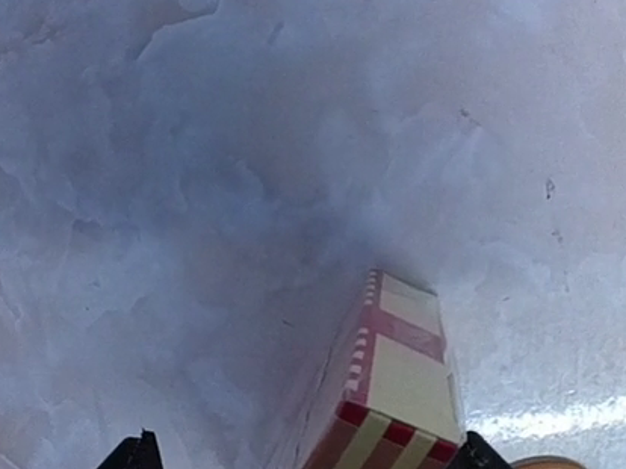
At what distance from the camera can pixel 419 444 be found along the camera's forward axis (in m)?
0.075

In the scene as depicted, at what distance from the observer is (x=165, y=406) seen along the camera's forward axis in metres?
0.159

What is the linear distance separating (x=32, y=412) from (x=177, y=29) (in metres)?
0.143

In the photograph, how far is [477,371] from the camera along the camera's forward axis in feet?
0.460

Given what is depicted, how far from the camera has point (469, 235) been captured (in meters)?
0.132

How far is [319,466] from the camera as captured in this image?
78mm

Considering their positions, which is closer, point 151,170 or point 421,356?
point 421,356

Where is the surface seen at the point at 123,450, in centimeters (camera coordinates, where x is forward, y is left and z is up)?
(8.6, 3.3, -3.9)

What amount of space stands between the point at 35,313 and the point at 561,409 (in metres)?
0.167

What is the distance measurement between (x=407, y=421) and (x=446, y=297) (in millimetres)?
66

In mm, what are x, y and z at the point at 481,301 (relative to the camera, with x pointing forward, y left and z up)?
(136, -44, -18)

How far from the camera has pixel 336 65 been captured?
0.128 meters

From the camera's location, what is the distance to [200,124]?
13.6 centimetres

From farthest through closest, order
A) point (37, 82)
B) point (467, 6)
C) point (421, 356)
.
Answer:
1. point (37, 82)
2. point (467, 6)
3. point (421, 356)

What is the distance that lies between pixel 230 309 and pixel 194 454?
55 mm

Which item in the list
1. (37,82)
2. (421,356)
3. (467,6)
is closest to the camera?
(421,356)

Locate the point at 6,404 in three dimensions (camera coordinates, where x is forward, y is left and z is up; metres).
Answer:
(0.172, 0.114, -0.066)

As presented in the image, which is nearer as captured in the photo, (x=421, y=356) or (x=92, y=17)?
(x=421, y=356)

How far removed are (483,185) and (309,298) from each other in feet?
0.178

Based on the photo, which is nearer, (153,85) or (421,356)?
(421,356)

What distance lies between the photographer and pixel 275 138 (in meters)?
0.134

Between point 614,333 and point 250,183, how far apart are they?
0.109 metres

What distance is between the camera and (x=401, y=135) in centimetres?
12.9
